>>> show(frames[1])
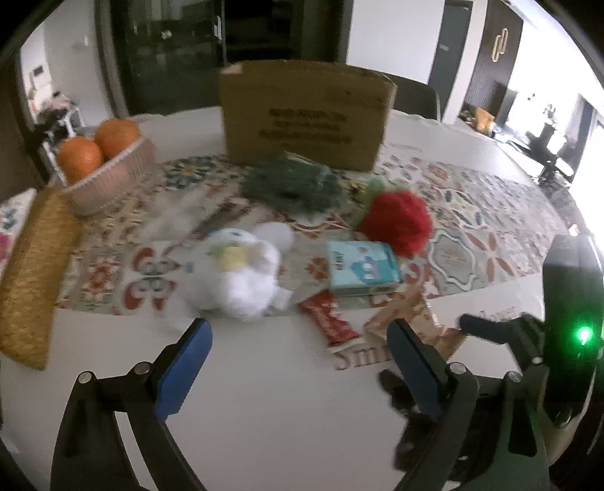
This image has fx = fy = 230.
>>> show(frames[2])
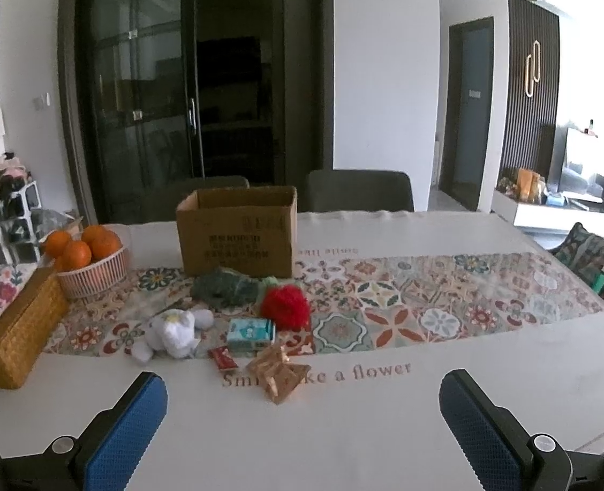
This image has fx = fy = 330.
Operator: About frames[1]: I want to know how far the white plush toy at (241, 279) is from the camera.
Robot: 16.3 cm
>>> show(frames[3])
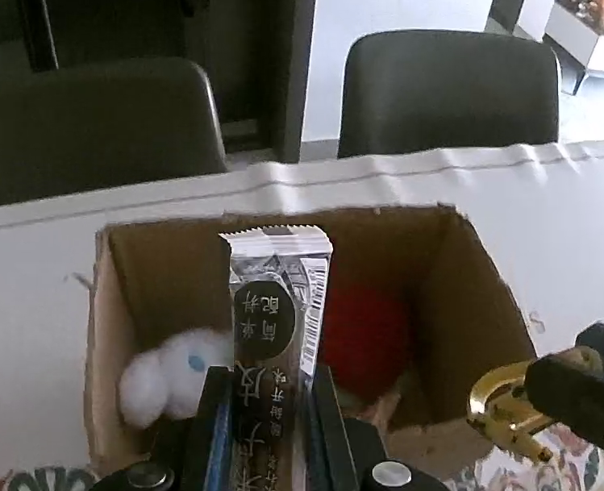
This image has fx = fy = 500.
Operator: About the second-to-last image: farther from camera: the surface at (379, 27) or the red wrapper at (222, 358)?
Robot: the surface at (379, 27)
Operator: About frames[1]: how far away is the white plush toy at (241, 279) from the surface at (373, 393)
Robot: 15.0 cm
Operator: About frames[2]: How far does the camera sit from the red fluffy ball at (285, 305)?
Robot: 51.5 cm
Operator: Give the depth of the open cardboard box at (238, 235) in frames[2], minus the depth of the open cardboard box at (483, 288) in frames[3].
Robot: 33.6 cm
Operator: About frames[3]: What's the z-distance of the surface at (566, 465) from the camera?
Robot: 35.9 cm
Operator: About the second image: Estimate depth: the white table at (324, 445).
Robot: 34.0 cm
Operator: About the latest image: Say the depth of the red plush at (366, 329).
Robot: 34.8 cm
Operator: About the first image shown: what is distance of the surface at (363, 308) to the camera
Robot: 22.0 cm
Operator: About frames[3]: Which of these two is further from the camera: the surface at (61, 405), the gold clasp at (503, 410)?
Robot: the surface at (61, 405)
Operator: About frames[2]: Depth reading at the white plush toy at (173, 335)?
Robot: 44.0 cm
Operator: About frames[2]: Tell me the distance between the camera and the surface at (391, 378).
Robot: 43.2 cm
